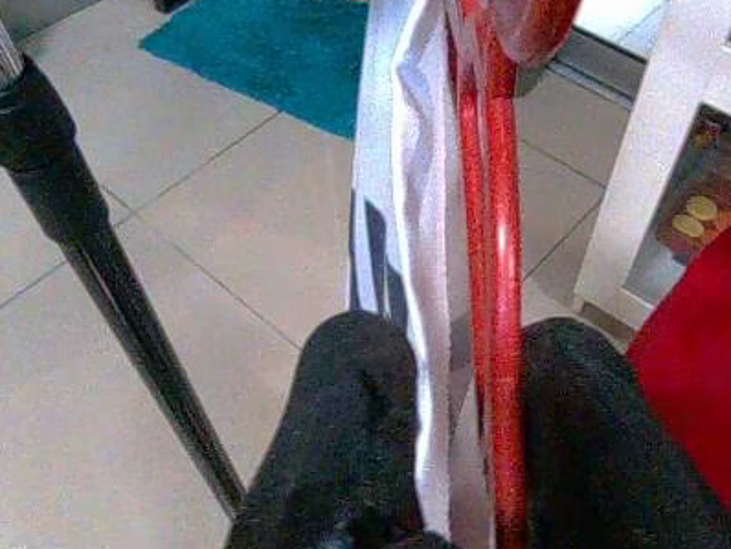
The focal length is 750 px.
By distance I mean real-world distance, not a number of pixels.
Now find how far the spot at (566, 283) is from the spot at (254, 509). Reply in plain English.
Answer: 957 mm or so.
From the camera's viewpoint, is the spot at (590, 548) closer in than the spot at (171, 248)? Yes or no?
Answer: yes
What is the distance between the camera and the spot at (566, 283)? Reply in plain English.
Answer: It's 979 mm away.
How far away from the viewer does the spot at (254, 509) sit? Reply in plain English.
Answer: That's 65 mm.
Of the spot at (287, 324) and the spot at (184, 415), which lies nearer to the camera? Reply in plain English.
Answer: It's the spot at (184, 415).
